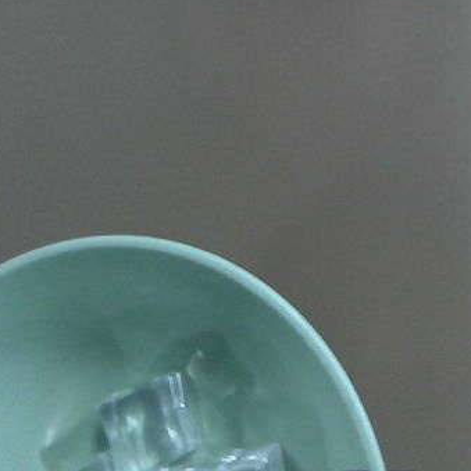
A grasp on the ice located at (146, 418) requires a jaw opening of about 2.6 centimetres.
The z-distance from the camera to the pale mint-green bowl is 18.3 centimetres.
